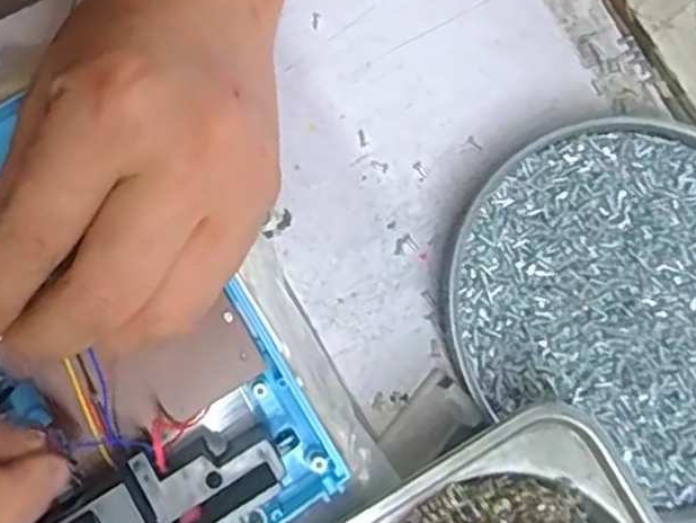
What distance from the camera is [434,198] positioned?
310 mm

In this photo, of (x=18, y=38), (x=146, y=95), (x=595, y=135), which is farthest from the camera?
(x=595, y=135)

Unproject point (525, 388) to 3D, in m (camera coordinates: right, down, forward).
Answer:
(0.060, 0.042, 0.303)

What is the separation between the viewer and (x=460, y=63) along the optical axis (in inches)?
12.42

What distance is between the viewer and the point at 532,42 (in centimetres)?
32.0

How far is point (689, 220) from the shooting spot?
1.045ft

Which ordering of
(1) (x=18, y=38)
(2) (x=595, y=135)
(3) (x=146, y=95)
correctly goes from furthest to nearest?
(2) (x=595, y=135) → (1) (x=18, y=38) → (3) (x=146, y=95)

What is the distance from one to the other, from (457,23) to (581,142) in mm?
68

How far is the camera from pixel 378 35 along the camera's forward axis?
30.8cm

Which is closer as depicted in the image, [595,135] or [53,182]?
[53,182]

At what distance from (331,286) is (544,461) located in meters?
0.089

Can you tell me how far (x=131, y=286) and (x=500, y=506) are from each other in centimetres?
14.9

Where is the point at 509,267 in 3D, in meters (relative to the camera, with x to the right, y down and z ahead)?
(0.058, -0.001, 0.308)

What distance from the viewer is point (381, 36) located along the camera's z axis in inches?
12.13

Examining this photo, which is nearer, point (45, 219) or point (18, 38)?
point (45, 219)

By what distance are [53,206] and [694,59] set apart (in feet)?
0.868

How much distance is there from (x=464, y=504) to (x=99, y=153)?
0.167 metres

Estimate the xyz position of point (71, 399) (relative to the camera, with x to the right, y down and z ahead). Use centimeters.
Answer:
(-9.1, 4.4, 24.4)

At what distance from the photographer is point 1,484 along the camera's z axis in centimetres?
19.2

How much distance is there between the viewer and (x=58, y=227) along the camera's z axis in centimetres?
17.9

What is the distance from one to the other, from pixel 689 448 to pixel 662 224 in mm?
79

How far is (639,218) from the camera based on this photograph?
0.317 m

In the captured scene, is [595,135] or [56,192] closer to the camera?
[56,192]
